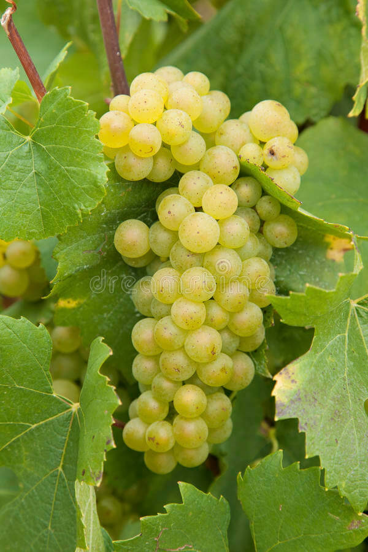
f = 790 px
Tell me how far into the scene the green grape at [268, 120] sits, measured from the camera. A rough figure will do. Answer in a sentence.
It's 309 mm away.
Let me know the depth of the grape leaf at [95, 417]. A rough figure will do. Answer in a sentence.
It's roughly 287 mm from the lens.
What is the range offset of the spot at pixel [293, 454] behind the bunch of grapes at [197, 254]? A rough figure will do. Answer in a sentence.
That's about 92 mm.
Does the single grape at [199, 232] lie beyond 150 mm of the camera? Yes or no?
Yes.
